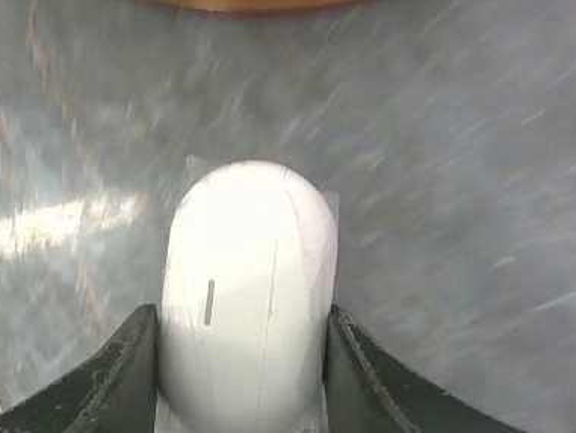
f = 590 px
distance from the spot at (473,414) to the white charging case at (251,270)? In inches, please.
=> 2.3 inches or so.
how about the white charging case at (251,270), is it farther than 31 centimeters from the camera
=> No
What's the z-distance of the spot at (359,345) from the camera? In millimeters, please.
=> It's roughly 114 millimeters from the lens.
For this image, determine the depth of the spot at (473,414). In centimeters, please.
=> Its depth is about 8.4 centimeters.
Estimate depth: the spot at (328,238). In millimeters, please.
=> The camera is 136 millimeters from the spot at (328,238).
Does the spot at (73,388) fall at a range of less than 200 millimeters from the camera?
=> Yes
